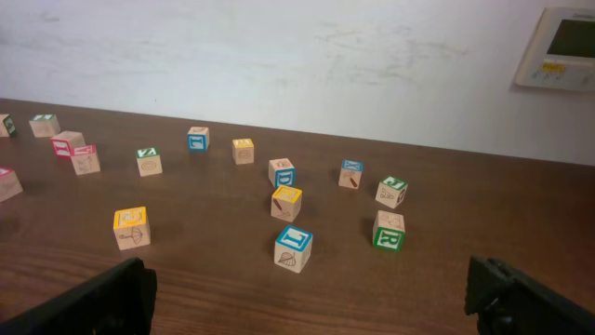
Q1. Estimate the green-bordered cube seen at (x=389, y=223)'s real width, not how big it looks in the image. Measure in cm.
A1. 3.4

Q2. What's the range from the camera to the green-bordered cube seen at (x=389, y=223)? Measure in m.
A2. 0.348

